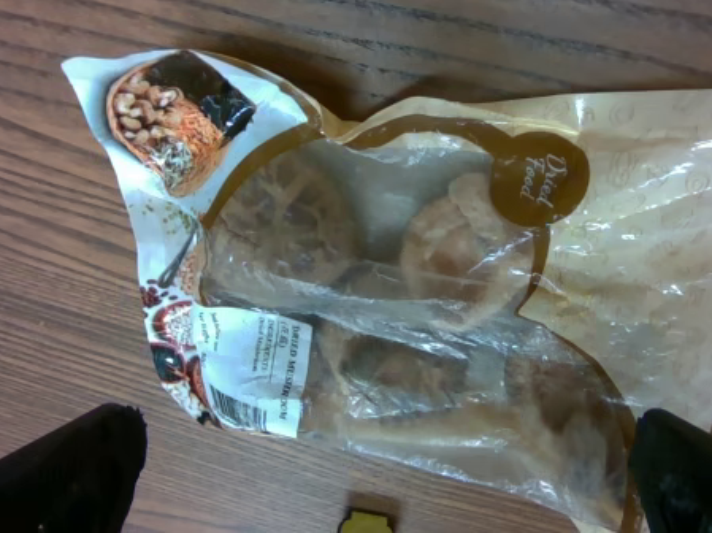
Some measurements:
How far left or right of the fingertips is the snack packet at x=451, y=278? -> Right 0.016 metres.
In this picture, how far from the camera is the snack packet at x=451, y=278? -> About 0.134 metres.
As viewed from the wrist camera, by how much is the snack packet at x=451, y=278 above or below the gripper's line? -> Up 0.007 metres.
